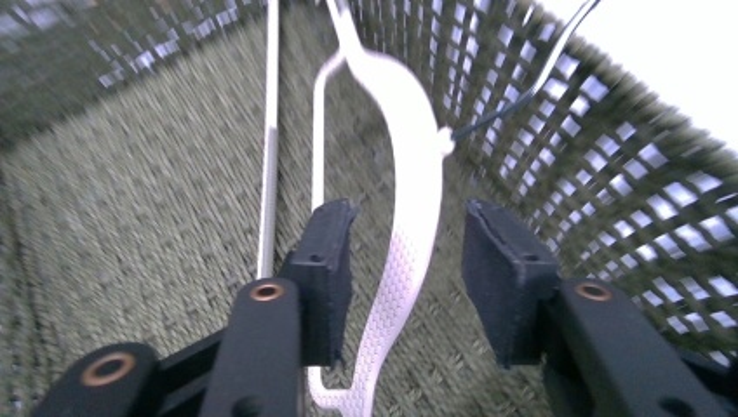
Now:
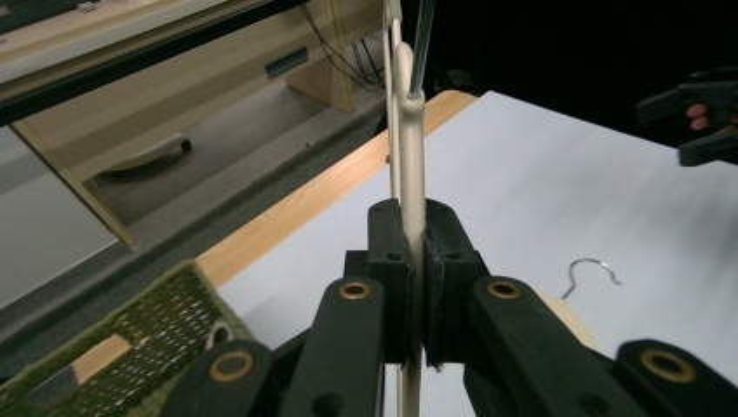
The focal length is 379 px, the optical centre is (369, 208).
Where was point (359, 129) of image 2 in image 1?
out of view
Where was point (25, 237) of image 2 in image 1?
out of view
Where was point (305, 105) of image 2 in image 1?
out of view
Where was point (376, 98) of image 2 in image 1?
out of view
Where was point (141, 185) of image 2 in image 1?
out of view
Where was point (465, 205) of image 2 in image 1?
out of view
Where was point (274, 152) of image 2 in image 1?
out of view
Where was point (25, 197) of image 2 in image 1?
out of view
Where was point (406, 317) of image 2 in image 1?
on the gripper
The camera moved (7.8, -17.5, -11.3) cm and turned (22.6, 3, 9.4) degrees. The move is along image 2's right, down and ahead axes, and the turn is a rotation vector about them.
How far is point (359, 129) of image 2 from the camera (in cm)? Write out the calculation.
In image 1: out of view, so can't triangulate
Depth by eye ≈ 181.2 cm
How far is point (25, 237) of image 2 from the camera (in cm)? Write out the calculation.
In image 1: out of view, so can't triangulate
Depth by eye ≈ 119.5 cm
